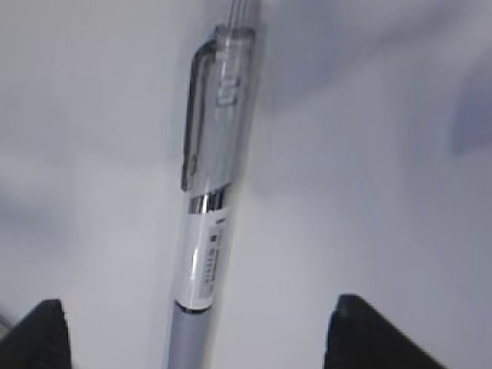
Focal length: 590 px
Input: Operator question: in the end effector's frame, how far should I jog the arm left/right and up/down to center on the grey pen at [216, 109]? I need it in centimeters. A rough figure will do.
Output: 1 to the right, 3 up
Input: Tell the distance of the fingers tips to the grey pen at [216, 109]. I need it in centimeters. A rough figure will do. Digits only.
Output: 6
